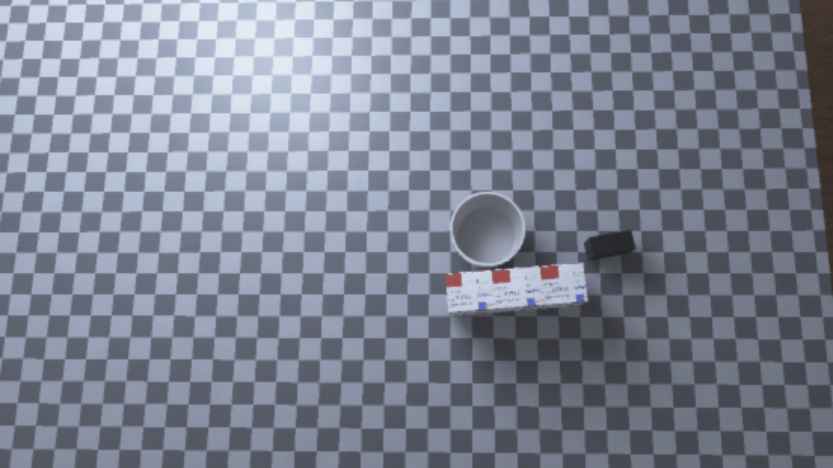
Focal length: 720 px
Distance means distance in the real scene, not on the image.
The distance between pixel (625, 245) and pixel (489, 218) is 0.205 m.
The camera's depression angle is 80 degrees.
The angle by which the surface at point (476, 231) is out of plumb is 90 degrees.
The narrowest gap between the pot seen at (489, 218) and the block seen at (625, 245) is 0.094 m.
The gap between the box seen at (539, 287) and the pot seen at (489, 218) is 0.009 m.
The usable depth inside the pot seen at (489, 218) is 0.065 m.
